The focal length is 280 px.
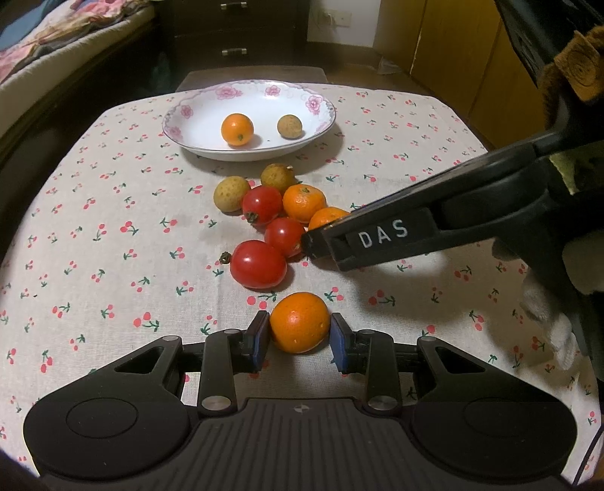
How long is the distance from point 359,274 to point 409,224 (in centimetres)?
11.5

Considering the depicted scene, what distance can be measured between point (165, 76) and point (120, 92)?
0.392 metres

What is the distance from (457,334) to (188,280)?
19.2cm

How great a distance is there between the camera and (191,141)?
0.263 metres

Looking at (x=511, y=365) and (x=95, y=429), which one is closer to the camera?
(x=95, y=429)

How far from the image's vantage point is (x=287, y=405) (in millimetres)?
61

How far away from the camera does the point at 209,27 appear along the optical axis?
736mm

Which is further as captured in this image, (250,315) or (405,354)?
(250,315)

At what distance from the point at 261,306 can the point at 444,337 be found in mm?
128

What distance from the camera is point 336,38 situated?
3.815 ft

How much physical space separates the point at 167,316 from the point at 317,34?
1527 mm

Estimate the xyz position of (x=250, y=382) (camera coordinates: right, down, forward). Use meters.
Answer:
(-0.029, 0.073, 0.149)

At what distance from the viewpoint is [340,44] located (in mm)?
1181

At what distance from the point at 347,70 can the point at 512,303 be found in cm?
140.4

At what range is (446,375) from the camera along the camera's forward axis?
6.7cm

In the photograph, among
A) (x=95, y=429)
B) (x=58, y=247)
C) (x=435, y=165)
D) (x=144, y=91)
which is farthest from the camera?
(x=144, y=91)

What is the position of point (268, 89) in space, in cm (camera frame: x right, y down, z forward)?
(-4.3, -21.6, 32.4)

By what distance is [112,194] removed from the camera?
8.83 inches

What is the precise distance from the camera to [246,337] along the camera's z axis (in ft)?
0.370

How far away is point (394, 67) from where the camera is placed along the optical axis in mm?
1083

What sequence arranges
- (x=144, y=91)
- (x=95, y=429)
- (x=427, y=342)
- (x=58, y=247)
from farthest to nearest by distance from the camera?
(x=144, y=91) → (x=58, y=247) → (x=427, y=342) → (x=95, y=429)

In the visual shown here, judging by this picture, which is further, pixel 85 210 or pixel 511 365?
pixel 85 210

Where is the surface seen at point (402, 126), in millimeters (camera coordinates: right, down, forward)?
(134, -171, 333)
